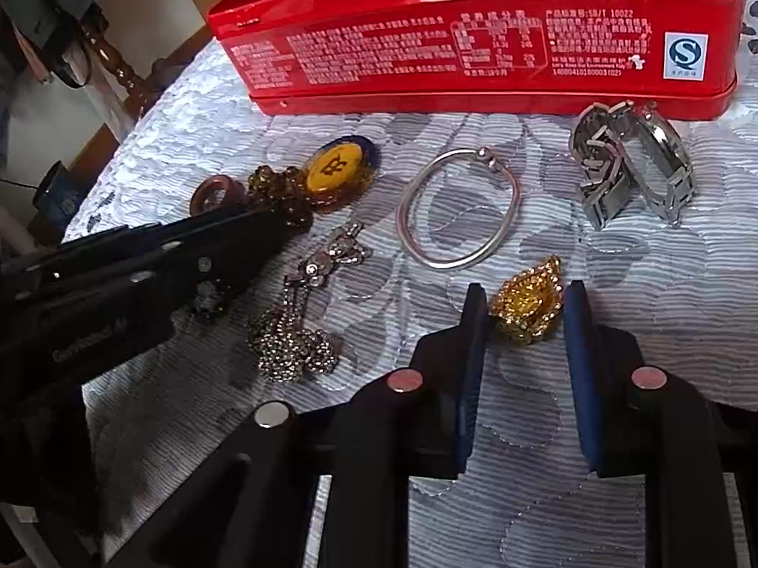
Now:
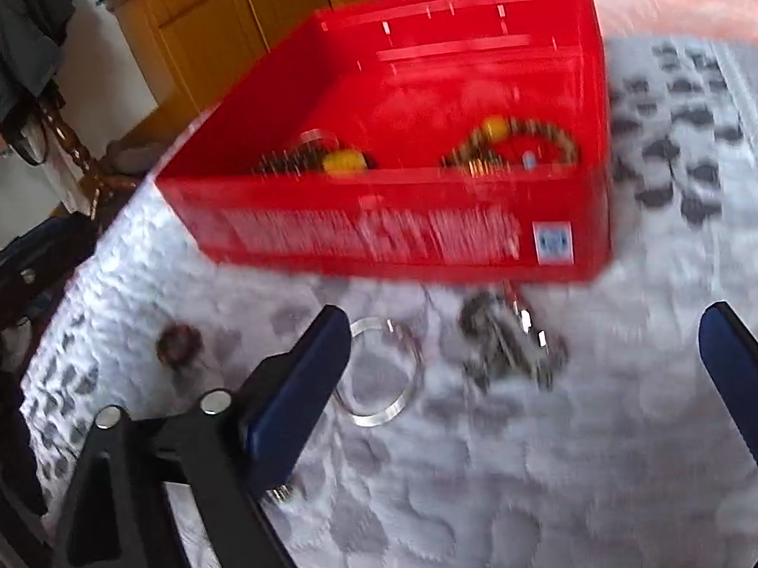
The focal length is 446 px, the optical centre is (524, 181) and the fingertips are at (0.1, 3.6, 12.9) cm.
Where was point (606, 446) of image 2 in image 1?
[747, 294]
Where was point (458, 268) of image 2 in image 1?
[566, 91]
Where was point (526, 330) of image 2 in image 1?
[657, 144]
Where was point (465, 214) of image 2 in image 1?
[587, 10]
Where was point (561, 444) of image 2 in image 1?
[694, 289]
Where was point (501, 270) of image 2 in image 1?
[617, 92]
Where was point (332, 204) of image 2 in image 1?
[424, 5]
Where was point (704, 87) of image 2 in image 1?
out of view
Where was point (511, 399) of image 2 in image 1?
[631, 237]
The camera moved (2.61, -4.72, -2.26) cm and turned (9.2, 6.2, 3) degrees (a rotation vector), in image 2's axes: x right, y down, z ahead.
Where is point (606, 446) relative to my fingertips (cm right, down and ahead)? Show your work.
Same point in image 1: (747, 294)
Lens distortion: too large to triangulate
Estimated depth ≈ 14.0 cm
Right of the camera ≈ 3.0 cm
Down from the camera ≈ 9.7 cm
From the fingertips = (right, down, depth) − fingertips = (3.0, 9.7, 14.0) − (0.1, 3.6, 12.9) = (2.9, 6.1, 1.1) cm
Between the fingers? no
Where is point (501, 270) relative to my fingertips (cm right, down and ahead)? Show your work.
Same point in image 1: (617, 92)
Lens distortion: small
Corrected for the turn = (617, 92) rotated by (-9.2, -6.2, -3) degrees = (563, 162)
Disparity in y = 162 − 270 = -108 px
Pixels from centre = 162 − 181 = -19 px
Depth = (focal length × move down − pixels from centre × move ahead) ÷ disparity = (446 × (-4.72) − (-19) × (-2.26)) ÷ (-108) = (-2105.12 − 42.94) ÷ (-108) = -2148.06 ÷ (-108) = 19.9 cm
Right of the camera = (x − centre x) × depth ÷ focal length = (501 − 524) × 19.9 ÷ 446 = -1.0 cm
Down from the camera = (y − centre y) × depth ÷ focal length = (270 − 181) × 19.9 ÷ 446 = 4.0 cm
From the fingertips = (right, down, depth) − fingertips = (-1.0, 4.0, 19.9) − (0.1, 3.6, 12.9) = (-1.1, 0.4, 7.0) cm
Between the fingers? no
